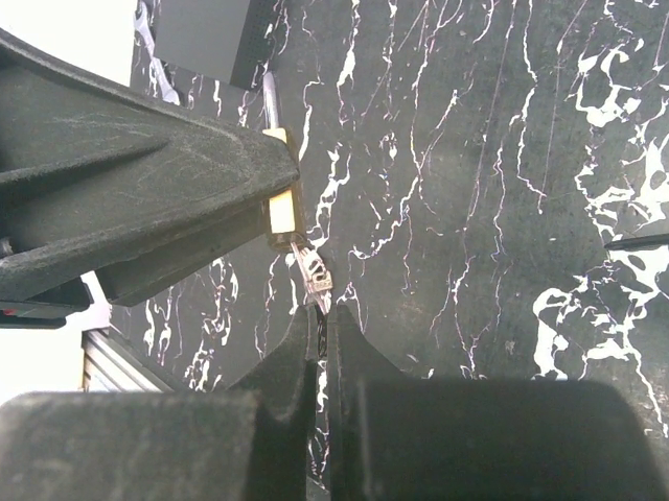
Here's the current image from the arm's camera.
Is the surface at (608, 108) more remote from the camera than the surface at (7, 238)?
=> Yes
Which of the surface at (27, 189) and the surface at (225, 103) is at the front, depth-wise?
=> The surface at (27, 189)
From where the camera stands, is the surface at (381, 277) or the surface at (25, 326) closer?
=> The surface at (25, 326)
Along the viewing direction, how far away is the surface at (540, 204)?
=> 26.5 centimeters
